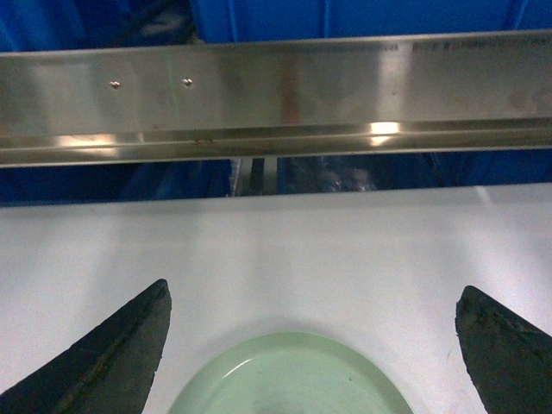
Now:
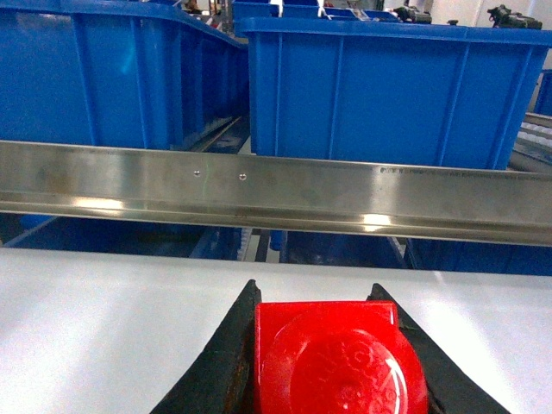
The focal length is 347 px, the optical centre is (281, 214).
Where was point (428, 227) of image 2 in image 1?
[480, 132]
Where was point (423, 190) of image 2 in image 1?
[479, 75]
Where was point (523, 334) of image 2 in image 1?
out of view
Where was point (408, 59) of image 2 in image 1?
out of view
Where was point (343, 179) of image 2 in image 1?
[351, 71]
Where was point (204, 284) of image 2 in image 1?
[172, 236]
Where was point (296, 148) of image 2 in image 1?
[268, 23]
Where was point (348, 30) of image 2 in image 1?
out of view
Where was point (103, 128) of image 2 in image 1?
out of view
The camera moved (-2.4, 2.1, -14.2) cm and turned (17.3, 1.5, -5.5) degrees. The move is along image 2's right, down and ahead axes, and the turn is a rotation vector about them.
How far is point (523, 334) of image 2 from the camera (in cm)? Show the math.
Match in image 1: out of view, so can't triangulate
Estimated depth ≈ 44.1 cm
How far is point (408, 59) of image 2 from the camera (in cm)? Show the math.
Match in image 1: out of view, so can't triangulate
Estimated depth ≈ 37.6 cm
